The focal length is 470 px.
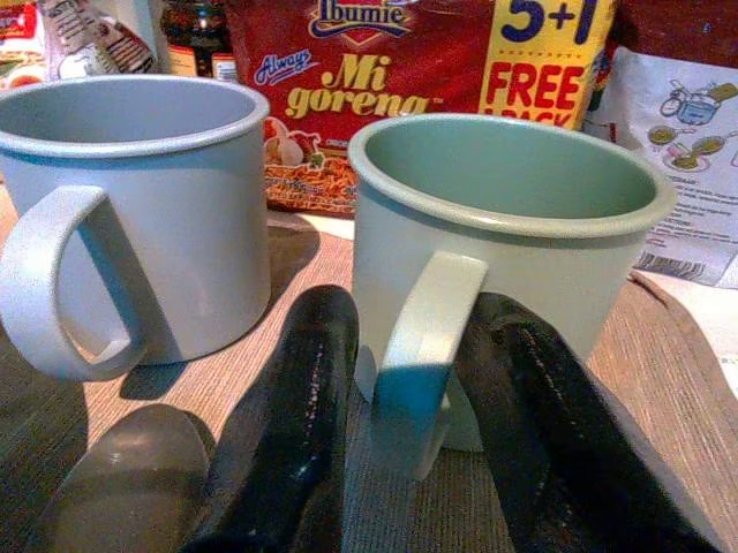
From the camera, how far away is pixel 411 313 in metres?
0.08

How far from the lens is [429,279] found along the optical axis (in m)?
0.09

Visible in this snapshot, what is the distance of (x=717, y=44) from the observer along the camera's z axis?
0.571ft

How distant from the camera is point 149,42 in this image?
0.971ft

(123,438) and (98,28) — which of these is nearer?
(123,438)

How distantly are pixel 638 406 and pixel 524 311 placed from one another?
0.09 m

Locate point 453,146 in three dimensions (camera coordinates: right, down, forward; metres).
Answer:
(0.029, -0.043, 0.160)

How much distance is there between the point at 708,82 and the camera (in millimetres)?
177

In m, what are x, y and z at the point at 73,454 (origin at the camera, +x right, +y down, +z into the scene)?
(-0.082, 0.051, 0.130)

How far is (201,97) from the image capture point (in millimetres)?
173

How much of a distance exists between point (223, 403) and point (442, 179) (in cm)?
10.4

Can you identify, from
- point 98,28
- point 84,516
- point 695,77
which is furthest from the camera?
point 98,28

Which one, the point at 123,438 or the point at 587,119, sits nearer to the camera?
the point at 123,438

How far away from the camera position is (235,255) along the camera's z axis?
0.16 m

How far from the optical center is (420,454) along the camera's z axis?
3.97 inches

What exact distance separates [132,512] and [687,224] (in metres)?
0.23

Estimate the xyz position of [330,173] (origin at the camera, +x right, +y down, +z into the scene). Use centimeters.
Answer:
(-2.0, -5.1, 23.8)

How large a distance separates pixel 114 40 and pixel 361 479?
0.28 meters

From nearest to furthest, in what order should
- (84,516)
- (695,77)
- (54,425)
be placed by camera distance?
(84,516), (54,425), (695,77)

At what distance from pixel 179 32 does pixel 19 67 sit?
0.08m

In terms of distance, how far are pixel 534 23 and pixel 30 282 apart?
0.652 ft

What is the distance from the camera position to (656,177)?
118 millimetres

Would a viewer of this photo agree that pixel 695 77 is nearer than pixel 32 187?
No
